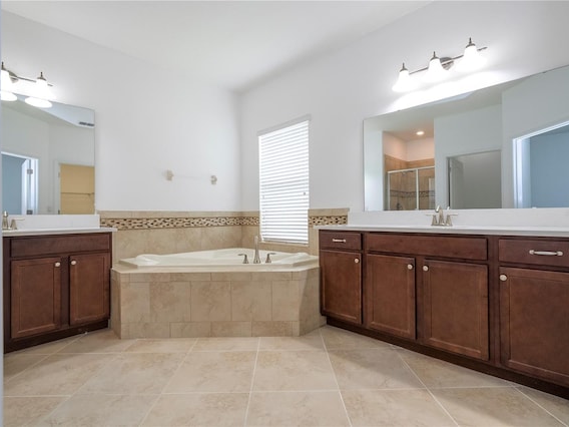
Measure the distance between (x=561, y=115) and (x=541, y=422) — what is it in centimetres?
177

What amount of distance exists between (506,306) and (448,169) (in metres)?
1.13

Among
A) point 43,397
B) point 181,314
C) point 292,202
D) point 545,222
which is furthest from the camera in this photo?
point 292,202

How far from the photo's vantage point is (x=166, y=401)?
63.4 inches

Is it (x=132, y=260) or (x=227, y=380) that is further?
(x=132, y=260)

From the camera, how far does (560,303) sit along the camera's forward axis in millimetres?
1585

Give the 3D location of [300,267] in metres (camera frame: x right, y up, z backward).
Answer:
(0.14, -0.48, -2.71)

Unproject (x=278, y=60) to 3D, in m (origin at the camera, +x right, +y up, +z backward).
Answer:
(-0.06, 1.69, -3.35)

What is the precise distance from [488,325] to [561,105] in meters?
1.47

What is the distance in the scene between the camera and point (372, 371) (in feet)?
6.31

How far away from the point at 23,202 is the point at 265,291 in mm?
2183

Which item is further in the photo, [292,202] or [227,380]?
[292,202]

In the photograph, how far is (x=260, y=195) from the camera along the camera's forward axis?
4009mm

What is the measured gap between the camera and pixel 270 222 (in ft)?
12.8

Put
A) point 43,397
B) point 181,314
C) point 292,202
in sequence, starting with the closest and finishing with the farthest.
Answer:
point 43,397 → point 181,314 → point 292,202

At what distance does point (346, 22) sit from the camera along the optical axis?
8.96 ft

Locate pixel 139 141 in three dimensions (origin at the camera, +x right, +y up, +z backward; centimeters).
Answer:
(-158, 78, -330)

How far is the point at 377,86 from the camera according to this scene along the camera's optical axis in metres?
2.88

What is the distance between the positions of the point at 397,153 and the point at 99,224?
2.92 metres

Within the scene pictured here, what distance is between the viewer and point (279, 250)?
3.71 m

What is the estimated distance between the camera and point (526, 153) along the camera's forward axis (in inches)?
81.7

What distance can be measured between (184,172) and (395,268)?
262 cm
